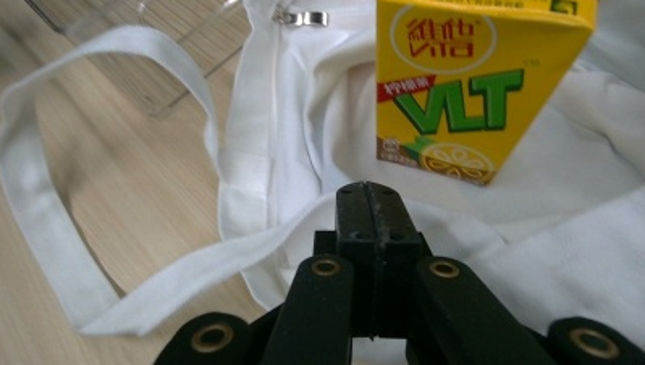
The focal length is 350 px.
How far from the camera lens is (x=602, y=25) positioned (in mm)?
191

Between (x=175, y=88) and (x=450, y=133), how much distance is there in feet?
0.633

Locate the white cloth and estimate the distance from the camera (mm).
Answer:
(569,257), 94 mm

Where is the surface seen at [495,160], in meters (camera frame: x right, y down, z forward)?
(0.081, -0.010, 0.162)

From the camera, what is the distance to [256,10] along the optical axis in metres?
0.216

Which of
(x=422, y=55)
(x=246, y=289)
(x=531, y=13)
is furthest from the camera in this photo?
(x=246, y=289)

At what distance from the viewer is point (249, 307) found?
0.592 feet

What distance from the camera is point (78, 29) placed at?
0.981 feet

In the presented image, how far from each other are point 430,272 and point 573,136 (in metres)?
0.167

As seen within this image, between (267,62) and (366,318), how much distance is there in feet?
0.601

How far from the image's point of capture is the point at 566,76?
187mm

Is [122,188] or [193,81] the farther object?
[122,188]

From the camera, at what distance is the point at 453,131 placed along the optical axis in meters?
0.156

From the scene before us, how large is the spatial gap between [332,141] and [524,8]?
0.098 m

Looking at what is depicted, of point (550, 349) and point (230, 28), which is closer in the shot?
point (550, 349)

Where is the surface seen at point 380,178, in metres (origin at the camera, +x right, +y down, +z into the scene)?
(0.033, -0.002, 0.197)

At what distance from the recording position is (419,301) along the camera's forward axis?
6.7 centimetres

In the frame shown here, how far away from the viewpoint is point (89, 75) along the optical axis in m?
0.274

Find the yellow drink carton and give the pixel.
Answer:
(472, 79)
